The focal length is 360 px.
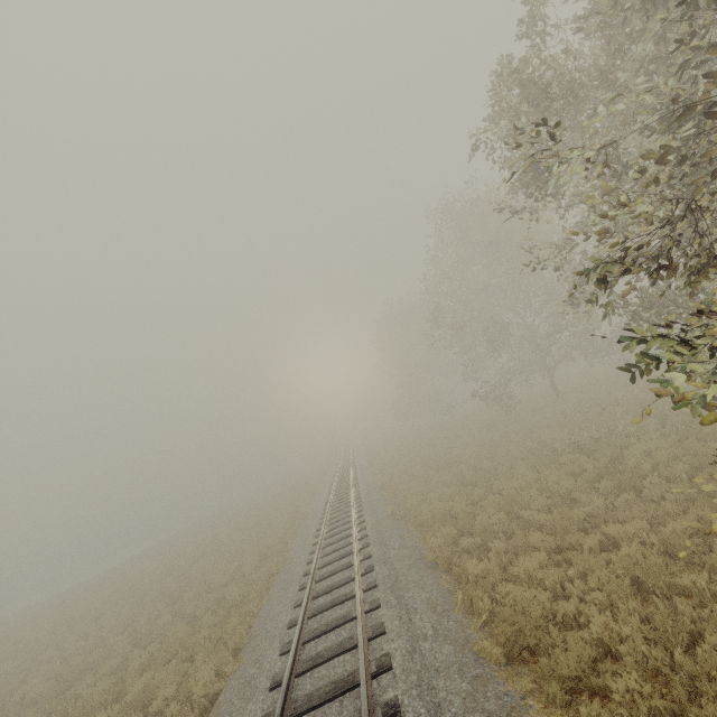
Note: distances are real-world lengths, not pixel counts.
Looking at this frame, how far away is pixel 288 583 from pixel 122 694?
17.6ft

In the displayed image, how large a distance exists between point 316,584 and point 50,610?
33.6 m

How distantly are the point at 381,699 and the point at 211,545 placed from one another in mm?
27325

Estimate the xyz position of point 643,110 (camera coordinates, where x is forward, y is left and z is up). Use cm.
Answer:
(388, -309, 269)

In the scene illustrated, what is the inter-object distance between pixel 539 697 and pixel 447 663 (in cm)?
143

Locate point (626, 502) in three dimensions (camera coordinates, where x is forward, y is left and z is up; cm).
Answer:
(891, -667, -358)

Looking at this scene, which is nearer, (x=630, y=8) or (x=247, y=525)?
(x=630, y=8)

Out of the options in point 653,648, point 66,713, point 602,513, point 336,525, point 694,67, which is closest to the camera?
point 694,67

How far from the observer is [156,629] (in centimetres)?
1447

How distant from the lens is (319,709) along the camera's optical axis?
6.00 metres

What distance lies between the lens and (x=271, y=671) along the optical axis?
25.1 feet

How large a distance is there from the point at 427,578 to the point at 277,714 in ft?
14.5

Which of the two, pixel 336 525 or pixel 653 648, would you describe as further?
pixel 336 525

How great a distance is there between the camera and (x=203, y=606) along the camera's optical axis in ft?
46.3

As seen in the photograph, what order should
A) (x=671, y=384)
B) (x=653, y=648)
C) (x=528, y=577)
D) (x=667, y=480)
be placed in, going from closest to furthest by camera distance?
(x=671, y=384) → (x=653, y=648) → (x=528, y=577) → (x=667, y=480)

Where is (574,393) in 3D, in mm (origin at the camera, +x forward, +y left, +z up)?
(26438, -15904, -2602)

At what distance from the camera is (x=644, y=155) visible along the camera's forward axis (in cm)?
421

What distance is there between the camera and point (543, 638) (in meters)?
5.84

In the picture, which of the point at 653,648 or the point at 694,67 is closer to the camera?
the point at 694,67

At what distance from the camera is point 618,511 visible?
8.84 m

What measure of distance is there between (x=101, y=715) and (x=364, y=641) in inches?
306
